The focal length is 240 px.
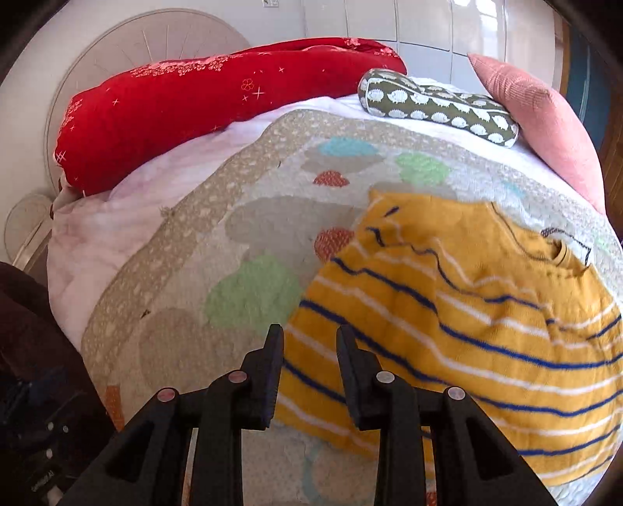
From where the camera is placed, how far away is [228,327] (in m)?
0.192

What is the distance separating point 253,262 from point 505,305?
228 mm

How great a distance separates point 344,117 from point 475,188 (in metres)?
0.288

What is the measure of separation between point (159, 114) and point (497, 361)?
2.180 feet

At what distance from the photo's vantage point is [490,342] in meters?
0.122

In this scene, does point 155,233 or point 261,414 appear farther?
point 155,233

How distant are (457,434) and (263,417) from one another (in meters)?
0.059

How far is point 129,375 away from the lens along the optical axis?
6.28 inches

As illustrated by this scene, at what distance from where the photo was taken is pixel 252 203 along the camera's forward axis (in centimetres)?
28.6

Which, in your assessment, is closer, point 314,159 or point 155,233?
point 155,233

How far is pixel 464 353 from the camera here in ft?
0.407

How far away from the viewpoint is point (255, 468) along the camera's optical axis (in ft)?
0.386

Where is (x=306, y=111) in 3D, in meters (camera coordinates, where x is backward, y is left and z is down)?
(-0.433, 0.002, -0.334)

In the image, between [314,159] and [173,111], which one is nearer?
[314,159]

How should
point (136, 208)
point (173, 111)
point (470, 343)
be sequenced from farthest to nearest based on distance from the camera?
point (173, 111)
point (136, 208)
point (470, 343)

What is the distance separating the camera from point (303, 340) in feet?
0.507

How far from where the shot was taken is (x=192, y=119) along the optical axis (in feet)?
1.418

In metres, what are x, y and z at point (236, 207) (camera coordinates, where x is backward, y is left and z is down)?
(-0.286, 0.088, -0.076)

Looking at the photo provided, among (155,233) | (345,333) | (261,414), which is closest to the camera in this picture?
(261,414)

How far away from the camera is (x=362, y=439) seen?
0.115 metres

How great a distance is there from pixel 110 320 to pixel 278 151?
0.352 meters

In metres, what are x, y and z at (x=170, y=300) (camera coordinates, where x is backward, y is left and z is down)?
(-0.208, 0.135, 0.032)

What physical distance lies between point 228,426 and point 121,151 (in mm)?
604
